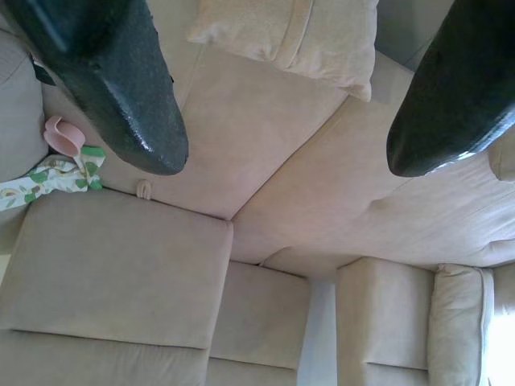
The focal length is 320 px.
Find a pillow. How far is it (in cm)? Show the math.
Location: (320, 39)
Edge pixels: (190, 41), (374, 50)
Span in pixels = sqrt((374 - 190)^2 + (50 - 41)^2) = 184 px
Physical span ≈ 24.6 cm
Distance = focal length * physical span / span in pixels = 320 * 24.6 / 184 = 42.8 cm
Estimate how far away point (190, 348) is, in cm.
91.8
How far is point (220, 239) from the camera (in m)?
0.991
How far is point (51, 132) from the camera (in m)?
0.650
